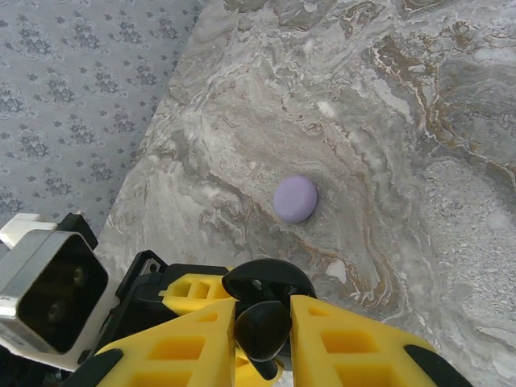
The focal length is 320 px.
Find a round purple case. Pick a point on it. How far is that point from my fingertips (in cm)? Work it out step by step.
Where the fingertips would meet: at (262, 313), depth ≈ 9.3 cm
Round purple case: at (295, 198), depth ≈ 31.8 cm
Ahead = object depth - fingertip depth = 31.8 - 9.3 = 22.5 cm
Right of the fingertips ≈ 3.6 cm
Down from the fingertips ≈ -3.1 cm
Distance = sqrt(ahead^2 + right^2 + down^2) = sqrt(22.5^2 + 3.6^2 + (-3.1)^2) = 23.0 cm
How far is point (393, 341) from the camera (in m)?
0.064
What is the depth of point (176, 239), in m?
0.465
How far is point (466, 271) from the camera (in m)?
0.220
